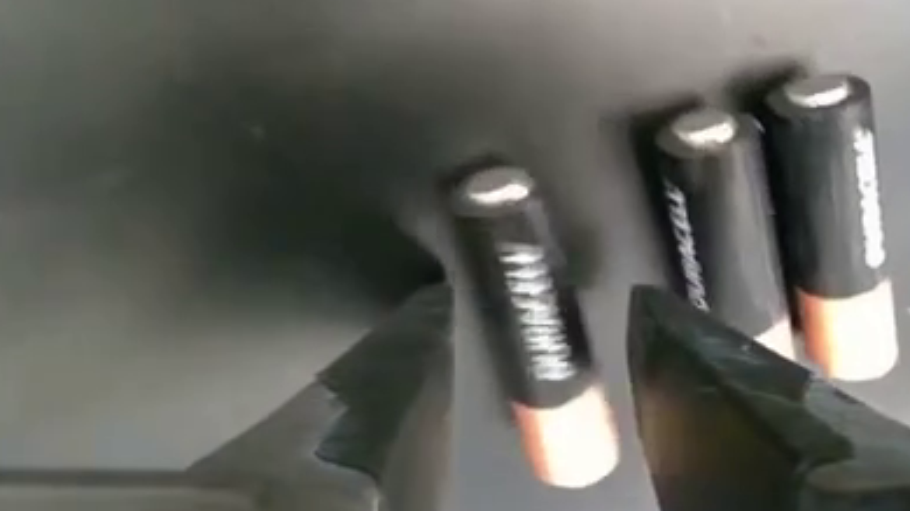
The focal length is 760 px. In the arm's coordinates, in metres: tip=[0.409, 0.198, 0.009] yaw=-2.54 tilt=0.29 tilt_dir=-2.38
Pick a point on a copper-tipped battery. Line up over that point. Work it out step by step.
Copper-tipped battery: pixel (530, 304)
Going straight down, the gripper lands at: (538, 317)
Offset right in the picture ≈ -0.003 m
Offset up in the picture ≈ 0.003 m
Picture right, in the arm's axes = (cos(yaw), sin(yaw)) = (cos(-2.54), sin(-2.54)) = (-0.824, -0.566)
Picture up, in the arm's axes = (-sin(yaw), cos(yaw)) = (0.566, -0.824)
Move = offset right · picture right + offset up · picture up = -0.003 · (-0.824, -0.566) + 0.003 · (0.566, -0.824) = (0.004, -0.001) m
Goal = tip + move = (0.409, 0.198) + (0.004, -0.001) = (0.413, 0.197) m
Length of the move = √(0.004² + (-0.001)²) = 0.004 m
Lined up before moving (within 0.02 m)? 0.004 < 0.02, so yes
